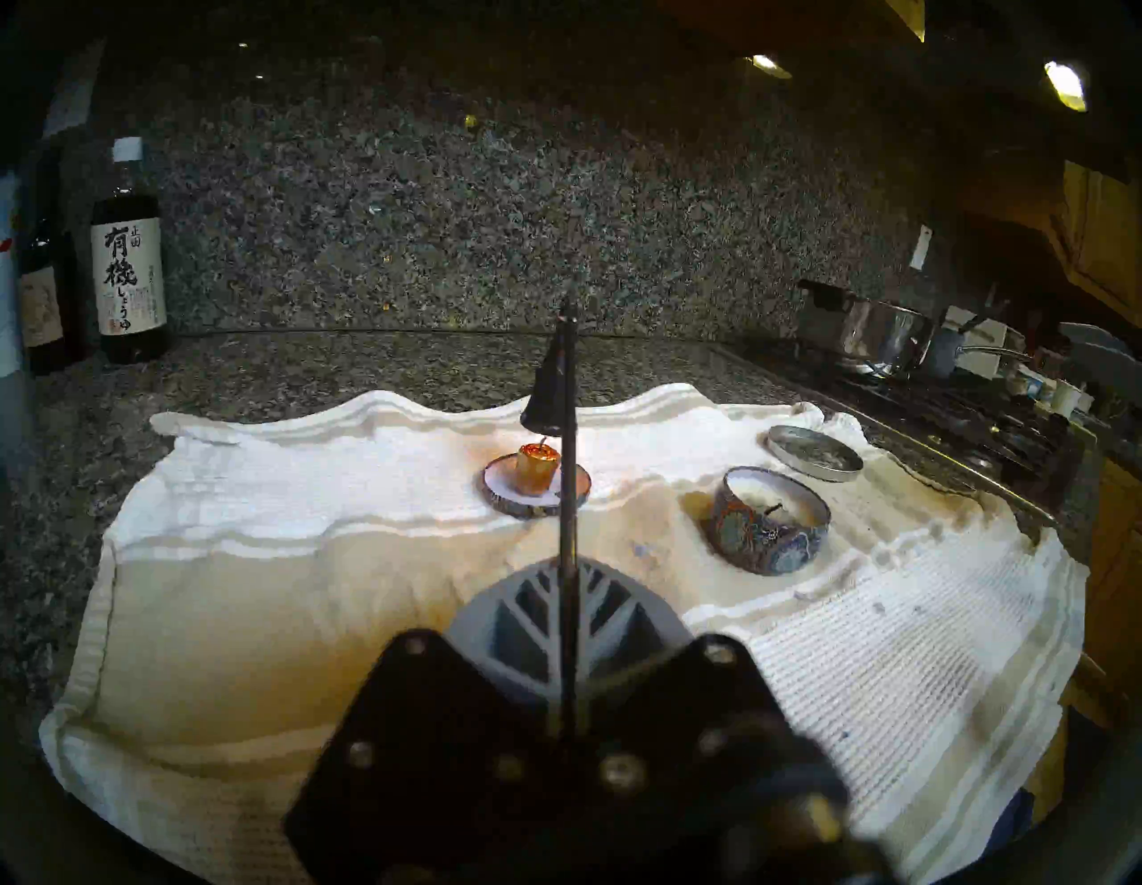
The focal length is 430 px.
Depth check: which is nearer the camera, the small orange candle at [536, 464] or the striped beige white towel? the striped beige white towel
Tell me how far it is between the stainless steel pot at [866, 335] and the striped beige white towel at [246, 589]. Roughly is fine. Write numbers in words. seventy-one centimetres
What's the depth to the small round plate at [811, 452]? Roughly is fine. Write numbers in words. thirty-six centimetres
